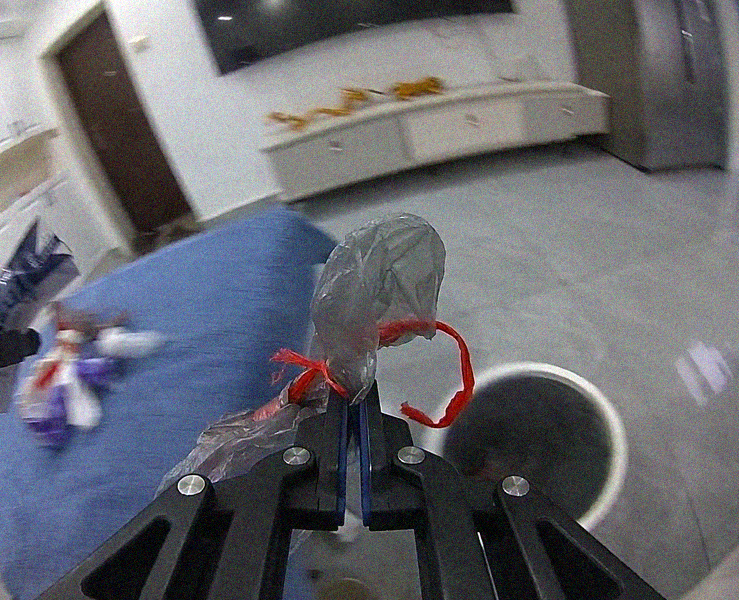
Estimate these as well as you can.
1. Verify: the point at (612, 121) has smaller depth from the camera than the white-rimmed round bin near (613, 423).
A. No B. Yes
A
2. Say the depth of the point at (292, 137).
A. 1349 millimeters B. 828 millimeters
A
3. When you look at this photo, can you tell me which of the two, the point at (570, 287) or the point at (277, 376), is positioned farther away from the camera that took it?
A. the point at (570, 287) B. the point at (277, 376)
A
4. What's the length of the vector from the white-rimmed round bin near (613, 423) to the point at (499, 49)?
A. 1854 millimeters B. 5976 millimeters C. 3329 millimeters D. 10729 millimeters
A
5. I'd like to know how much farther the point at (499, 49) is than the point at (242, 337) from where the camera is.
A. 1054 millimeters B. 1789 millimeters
A
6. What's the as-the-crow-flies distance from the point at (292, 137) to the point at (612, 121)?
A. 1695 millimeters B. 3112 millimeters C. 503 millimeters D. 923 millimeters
A
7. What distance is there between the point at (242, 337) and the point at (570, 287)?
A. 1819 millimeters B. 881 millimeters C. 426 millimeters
B
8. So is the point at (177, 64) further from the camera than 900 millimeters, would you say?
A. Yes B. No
A
